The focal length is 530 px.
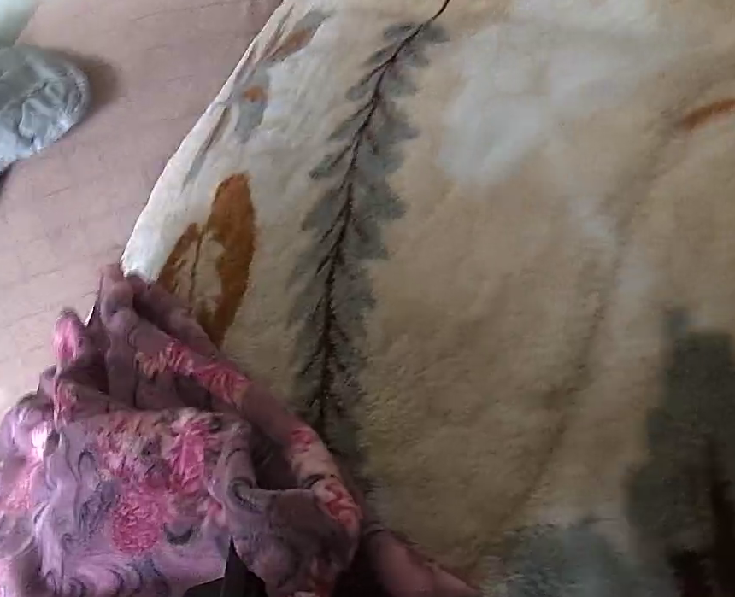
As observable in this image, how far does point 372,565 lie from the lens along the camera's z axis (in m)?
0.108

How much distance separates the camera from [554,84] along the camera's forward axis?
14.7 centimetres

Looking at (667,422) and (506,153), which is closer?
(667,422)

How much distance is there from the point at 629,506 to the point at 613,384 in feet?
0.082

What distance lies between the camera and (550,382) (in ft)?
0.381

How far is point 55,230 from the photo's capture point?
437 millimetres

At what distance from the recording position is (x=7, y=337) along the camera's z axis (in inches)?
17.19

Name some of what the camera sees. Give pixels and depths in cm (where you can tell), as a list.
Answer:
- cream leaf-patterned fleece blanket (562,264): 12.1 cm
- pink-and-purple floral garment (144,494)

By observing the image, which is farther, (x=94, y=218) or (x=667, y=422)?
(x=94, y=218)

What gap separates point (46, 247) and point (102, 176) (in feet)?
0.285

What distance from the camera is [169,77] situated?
17.74 inches

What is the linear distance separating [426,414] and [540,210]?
6.3cm

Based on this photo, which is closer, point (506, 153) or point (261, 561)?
point (261, 561)

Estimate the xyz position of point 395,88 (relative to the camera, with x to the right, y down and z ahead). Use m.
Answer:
(0.015, -0.093, 0.220)

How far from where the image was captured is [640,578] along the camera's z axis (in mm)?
83

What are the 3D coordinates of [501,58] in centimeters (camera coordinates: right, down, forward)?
(5.1, -8.9, 17.6)

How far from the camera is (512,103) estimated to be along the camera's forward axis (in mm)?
157

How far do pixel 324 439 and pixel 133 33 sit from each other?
0.447 m
